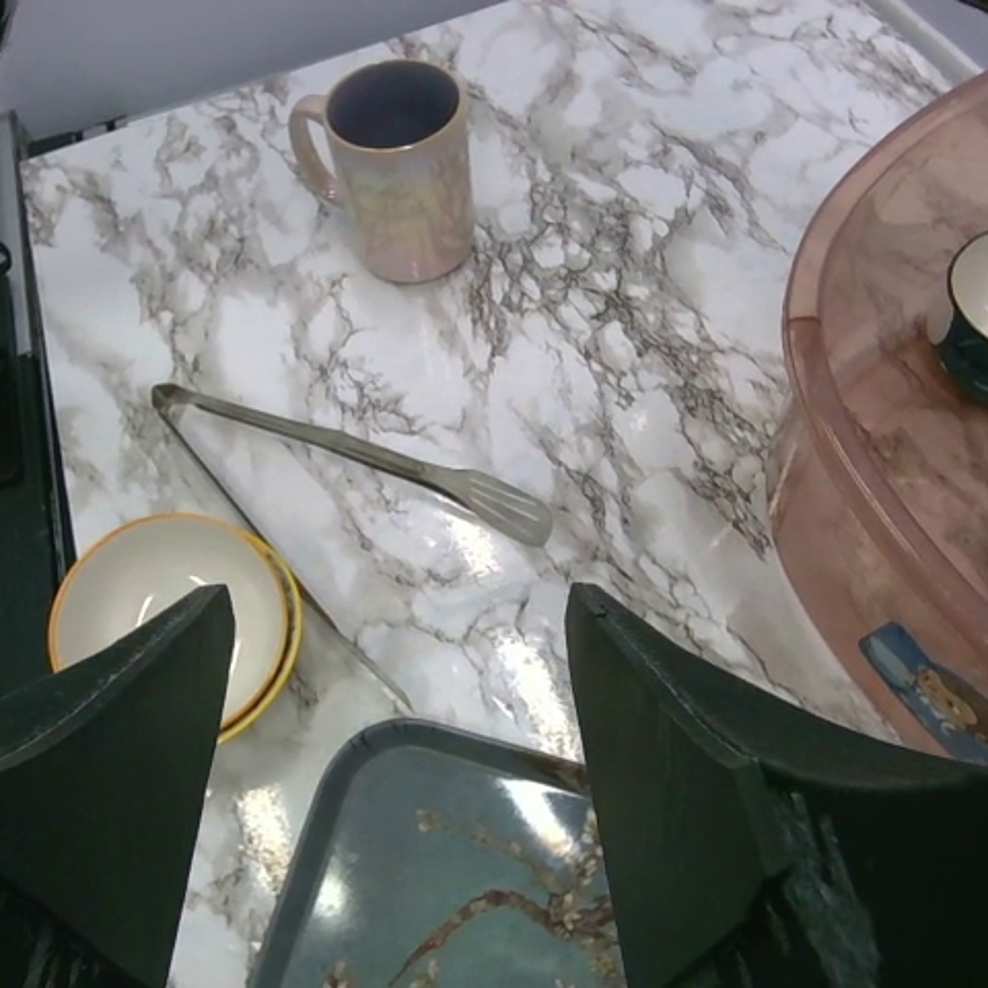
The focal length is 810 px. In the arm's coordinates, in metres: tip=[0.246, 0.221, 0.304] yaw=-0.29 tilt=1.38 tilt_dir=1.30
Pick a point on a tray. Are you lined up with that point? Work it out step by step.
Tray: at (449, 855)
Going straight down, the gripper lands at: (471, 817)
Offset right in the picture ≈ -0.011 m
Offset up in the picture ≈ -0.017 m
Picture right, in the arm's axes = (cos(yaw), sin(yaw)) = (cos(-0.29), sin(-0.29)) = (0.958, -0.286)
Picture up, in the arm's axes = (-sin(yaw), cos(yaw)) = (0.286, 0.958)
Move = offset right * picture right + offset up * picture up = -0.011 * (0.958, -0.286) + (-0.017) * (0.286, 0.958) = (-0.015, -0.013) m
Goal = tip + move = (0.246, 0.221) + (-0.015, -0.013) = (0.231, 0.208) m
Distance to move = sqrt((-0.015)^2 + (-0.013)^2) = 0.01985 m
Lined up (within 0.02 m)? 0.01985 < 0.02, so yes
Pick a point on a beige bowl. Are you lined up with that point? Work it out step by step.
Beige bowl: at (151, 560)
Going straight down, the gripper lands at: (471, 817)
Offset right in the picture ≈ -0.153 m
Offset up in the picture ≈ 0.115 m
Picture right, in the arm's axes = (cos(yaw), sin(yaw)) = (cos(-0.29), sin(-0.29)) = (0.958, -0.286)
Picture up, in the arm's axes = (-sin(yaw), cos(yaw)) = (0.286, 0.958)
Move = offset right * picture right + offset up * picture up = -0.153 * (0.958, -0.286) + 0.115 * (0.286, 0.958) = (-0.114, 0.154) m
Goal = tip + move = (0.246, 0.221) + (-0.114, 0.154) = (0.132, 0.375) m
Distance to move = sqrt((-0.114)^2 + 0.154^2) = 0.192 m
Lined up (within 0.02 m)? 0.192 >= 0.02, so no
